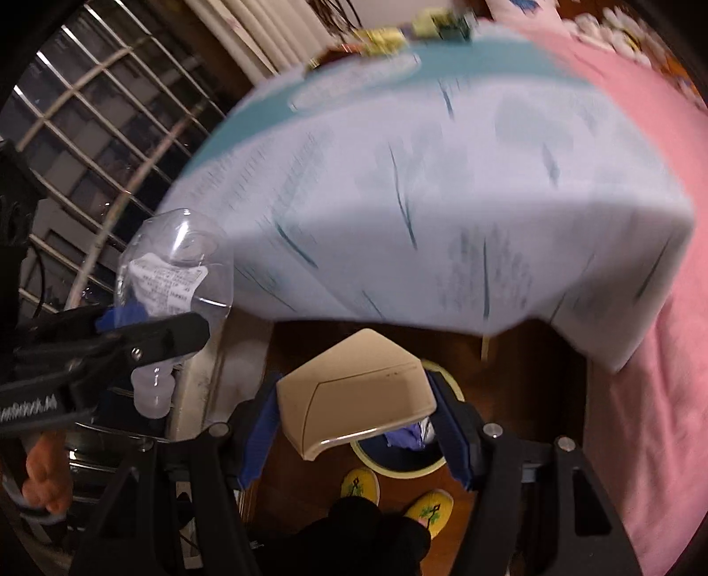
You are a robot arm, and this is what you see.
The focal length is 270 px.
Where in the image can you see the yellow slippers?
[361, 487]
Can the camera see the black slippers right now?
No.
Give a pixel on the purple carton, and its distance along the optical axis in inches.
I can't spot any purple carton.
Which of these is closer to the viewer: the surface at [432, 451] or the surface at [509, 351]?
The surface at [432, 451].
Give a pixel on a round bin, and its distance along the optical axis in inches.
[404, 465], 19.8 inches
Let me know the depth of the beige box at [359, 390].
4.0 inches.
